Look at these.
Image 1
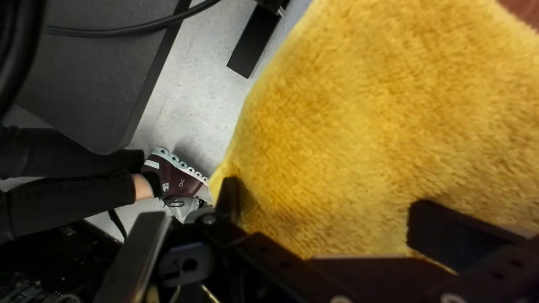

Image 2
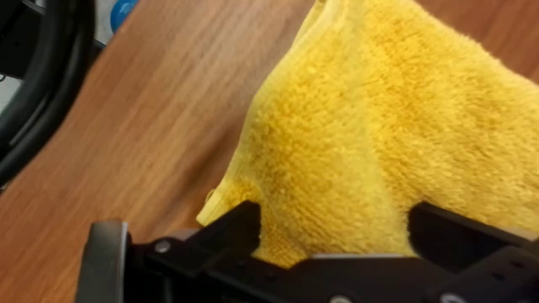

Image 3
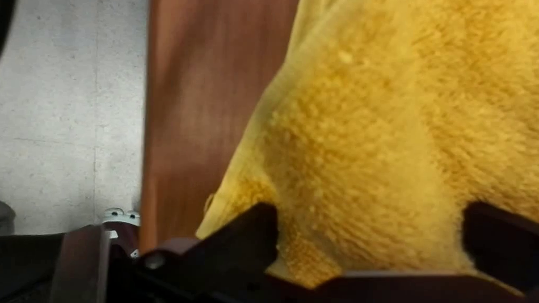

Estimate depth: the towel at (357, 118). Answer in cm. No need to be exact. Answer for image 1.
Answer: 13 cm
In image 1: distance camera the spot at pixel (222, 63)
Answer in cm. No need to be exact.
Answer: 87 cm
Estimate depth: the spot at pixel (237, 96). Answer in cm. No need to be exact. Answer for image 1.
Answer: 89 cm
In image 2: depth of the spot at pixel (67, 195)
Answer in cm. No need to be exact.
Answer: 16 cm
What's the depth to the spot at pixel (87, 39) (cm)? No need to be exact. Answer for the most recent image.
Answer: 85 cm
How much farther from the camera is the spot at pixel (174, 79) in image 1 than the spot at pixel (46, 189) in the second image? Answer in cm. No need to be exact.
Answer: 75 cm
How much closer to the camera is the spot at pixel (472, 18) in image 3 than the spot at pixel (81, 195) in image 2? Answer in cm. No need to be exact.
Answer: 3 cm
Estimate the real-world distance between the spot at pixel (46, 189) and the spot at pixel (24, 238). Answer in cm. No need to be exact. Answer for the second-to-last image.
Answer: 3 cm
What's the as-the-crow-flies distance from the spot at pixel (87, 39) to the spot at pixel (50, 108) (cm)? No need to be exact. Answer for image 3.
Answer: 18 cm
